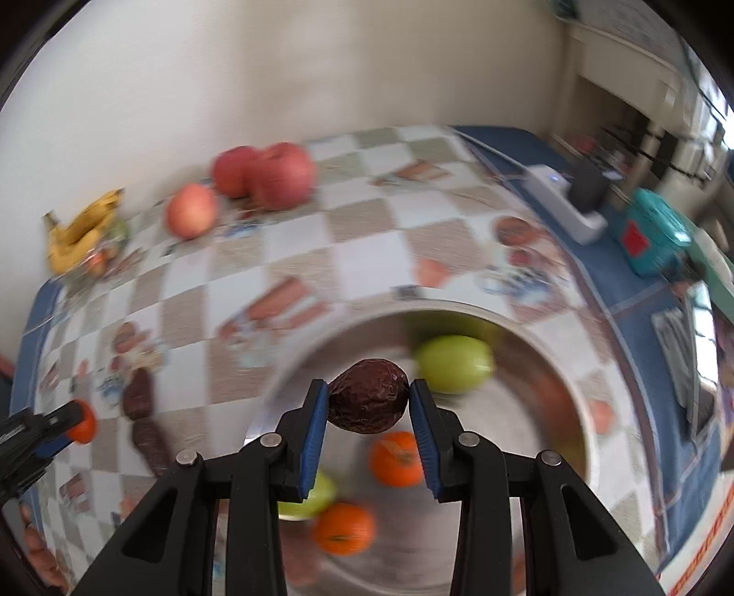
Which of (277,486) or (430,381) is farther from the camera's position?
(430,381)

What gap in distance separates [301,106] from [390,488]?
18.69 inches

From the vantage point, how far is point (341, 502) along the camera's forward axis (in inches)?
6.26

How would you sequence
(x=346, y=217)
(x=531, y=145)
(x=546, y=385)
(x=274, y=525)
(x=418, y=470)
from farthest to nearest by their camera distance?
(x=531, y=145) > (x=346, y=217) > (x=546, y=385) > (x=418, y=470) > (x=274, y=525)

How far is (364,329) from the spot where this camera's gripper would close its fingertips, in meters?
0.067

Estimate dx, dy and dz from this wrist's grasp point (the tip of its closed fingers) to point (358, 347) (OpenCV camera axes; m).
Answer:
(-0.006, -0.014, 0.067)

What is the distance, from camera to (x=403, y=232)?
254 mm

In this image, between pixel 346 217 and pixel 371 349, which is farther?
pixel 346 217

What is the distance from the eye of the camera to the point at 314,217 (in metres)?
0.284

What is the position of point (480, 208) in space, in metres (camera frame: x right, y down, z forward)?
(0.120, -0.112, 0.262)

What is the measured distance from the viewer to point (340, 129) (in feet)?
1.234

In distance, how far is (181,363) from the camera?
218 millimetres

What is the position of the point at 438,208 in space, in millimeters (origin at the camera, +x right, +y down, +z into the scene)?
(74, -109, 267)

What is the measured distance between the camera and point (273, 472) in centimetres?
6.7

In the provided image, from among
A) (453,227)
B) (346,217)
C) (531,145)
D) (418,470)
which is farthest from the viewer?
(531,145)

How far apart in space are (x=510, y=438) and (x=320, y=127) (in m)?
0.464

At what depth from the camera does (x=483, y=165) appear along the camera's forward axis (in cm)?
32.2

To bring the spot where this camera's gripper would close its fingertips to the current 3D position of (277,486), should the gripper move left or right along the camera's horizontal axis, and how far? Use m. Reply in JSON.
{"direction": "left", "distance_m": 0.025}

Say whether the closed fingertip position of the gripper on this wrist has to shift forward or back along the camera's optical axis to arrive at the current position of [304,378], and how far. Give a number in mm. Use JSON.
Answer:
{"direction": "forward", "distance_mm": 54}

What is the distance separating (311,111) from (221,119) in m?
0.141

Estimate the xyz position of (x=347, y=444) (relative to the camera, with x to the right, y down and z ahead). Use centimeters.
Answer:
(-1.2, 8.9, 17.9)

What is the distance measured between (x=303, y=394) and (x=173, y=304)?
184mm

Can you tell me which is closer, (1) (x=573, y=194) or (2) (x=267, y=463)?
(2) (x=267, y=463)

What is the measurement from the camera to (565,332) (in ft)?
0.653

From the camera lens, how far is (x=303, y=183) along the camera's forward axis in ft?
0.909

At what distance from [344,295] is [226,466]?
175 millimetres

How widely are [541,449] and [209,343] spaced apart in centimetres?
28.2
